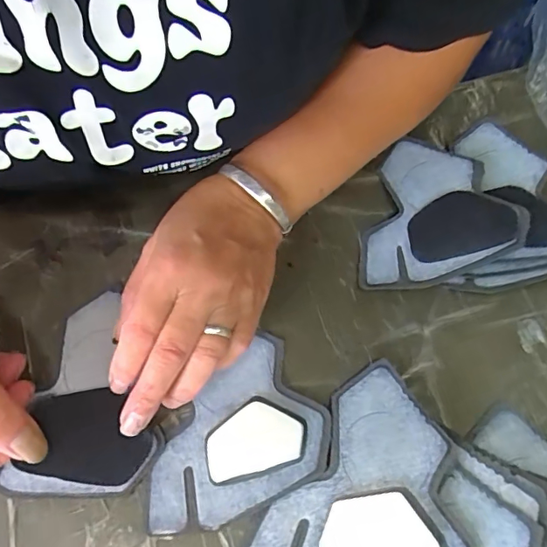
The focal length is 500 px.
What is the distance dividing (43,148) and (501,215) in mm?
275

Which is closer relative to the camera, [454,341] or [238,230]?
[238,230]

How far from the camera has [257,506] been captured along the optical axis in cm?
26.7

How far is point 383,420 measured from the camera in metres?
0.280

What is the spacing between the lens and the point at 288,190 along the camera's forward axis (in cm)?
30.1

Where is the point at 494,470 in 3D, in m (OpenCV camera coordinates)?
(0.116, 0.103, 0.260)

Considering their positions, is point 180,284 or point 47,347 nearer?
point 180,284

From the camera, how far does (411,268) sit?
318 mm

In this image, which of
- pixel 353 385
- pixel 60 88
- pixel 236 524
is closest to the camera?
pixel 60 88

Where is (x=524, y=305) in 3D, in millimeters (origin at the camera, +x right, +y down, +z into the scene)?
(162, 21, 320)

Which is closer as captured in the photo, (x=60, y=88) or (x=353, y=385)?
(x=60, y=88)

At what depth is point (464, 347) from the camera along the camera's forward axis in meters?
0.309

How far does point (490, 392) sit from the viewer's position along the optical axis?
294 millimetres

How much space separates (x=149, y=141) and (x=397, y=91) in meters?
0.152

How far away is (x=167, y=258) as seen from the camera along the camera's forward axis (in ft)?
0.851

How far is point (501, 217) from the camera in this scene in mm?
316

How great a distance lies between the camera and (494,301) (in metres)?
0.322

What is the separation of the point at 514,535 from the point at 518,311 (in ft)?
0.450

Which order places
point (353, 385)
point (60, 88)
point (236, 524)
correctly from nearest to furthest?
point (60, 88)
point (236, 524)
point (353, 385)

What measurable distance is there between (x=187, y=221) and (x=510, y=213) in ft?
0.665

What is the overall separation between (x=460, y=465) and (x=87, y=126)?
0.871 ft

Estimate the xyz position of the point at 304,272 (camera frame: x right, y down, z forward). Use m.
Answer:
(0.021, -0.001, 0.331)

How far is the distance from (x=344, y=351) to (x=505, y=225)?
129 mm
